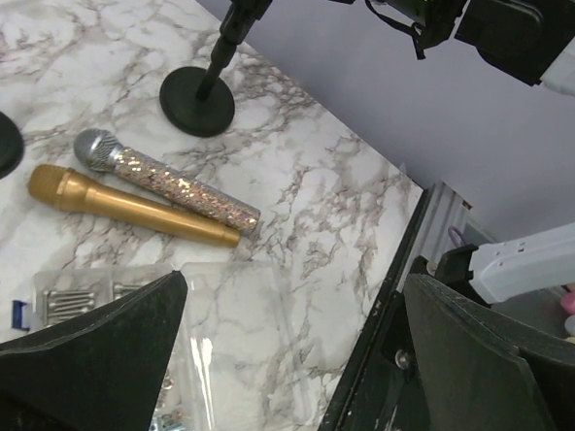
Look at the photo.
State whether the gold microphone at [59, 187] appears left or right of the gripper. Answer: The gold microphone at [59, 187]? left.
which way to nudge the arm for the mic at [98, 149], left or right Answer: For the mic at [98, 149], it's left.
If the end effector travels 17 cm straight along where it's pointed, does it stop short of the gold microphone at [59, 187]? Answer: yes
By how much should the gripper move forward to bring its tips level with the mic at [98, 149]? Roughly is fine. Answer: Roughly 11 in.
